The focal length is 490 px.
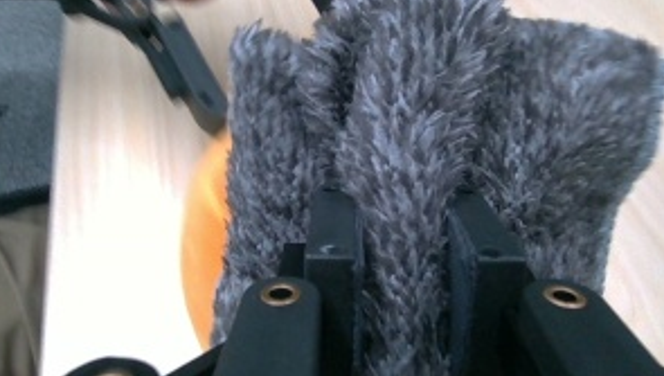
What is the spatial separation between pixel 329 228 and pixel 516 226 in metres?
0.038

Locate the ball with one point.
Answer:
(203, 237)

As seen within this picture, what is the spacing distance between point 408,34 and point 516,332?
0.049 m

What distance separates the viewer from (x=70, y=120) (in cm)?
28.6

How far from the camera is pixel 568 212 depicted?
92 mm

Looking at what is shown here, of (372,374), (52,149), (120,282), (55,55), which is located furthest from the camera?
(55,55)

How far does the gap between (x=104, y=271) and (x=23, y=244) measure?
6.27 inches

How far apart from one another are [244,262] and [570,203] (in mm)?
63

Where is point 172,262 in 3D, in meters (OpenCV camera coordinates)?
(-0.075, 0.035, 0.233)

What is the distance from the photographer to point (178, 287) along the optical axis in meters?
0.225

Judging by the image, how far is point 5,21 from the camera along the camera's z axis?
1.439m

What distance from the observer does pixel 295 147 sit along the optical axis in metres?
0.091

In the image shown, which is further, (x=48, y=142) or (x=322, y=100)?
(x=48, y=142)

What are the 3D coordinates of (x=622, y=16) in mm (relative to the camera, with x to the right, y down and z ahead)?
(216, -127, 354)

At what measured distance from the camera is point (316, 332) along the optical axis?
0.061 m

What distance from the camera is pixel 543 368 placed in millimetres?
60

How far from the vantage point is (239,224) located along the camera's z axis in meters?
0.095

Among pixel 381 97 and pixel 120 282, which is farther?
pixel 120 282
